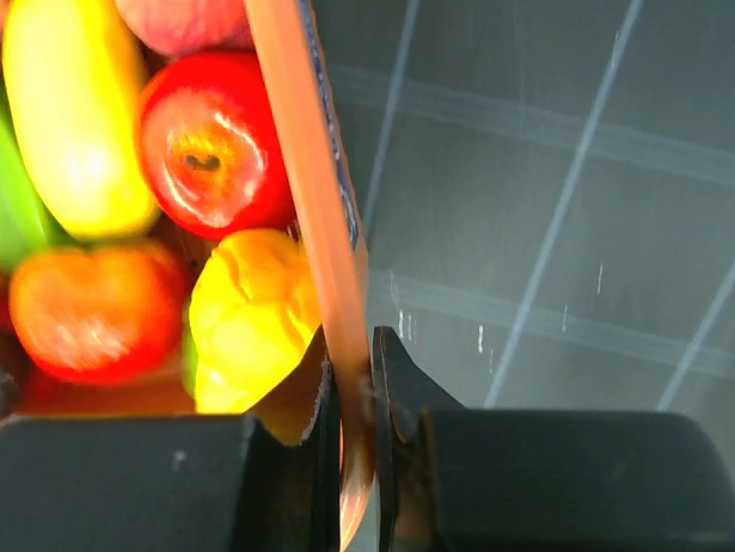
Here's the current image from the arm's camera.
<question>Is the distance from the camera to the point at 153,449 greater than the distance to the point at 669,90?</question>
<answer>no</answer>
<question>Would you say the point at 723,373 sits under 7 inches away from the camera?</question>
<answer>no</answer>
<question>need distance the point at 441,135 to the point at 622,18
Give it in inches.</question>
<answer>4 inches</answer>
<question>Could you work out the distance between the point at 669,90 and the point at 723,373? Give it in inches.</question>
<answer>7 inches</answer>
